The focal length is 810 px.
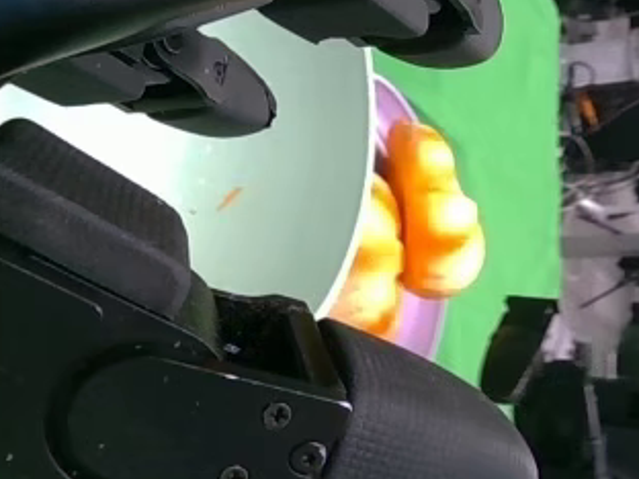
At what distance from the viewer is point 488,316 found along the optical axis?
2.283 ft

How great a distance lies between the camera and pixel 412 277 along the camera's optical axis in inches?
17.79

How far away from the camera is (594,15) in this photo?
2.180 metres

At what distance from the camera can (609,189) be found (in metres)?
3.586

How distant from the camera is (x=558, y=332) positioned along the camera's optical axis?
407 millimetres

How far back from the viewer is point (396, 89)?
0.543 m

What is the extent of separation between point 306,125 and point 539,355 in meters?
0.167

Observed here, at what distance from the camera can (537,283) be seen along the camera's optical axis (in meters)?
0.818

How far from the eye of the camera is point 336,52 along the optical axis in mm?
324

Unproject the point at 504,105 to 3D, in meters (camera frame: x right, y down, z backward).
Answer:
(0.175, -0.127, -0.748)

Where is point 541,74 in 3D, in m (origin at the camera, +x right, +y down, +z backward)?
(0.240, -0.179, -0.854)

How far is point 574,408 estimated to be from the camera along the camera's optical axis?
15.45 inches

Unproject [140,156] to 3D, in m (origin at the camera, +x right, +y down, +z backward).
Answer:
(-0.071, -0.033, -0.319)

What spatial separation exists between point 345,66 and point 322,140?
0.031 m

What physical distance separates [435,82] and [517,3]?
246 millimetres
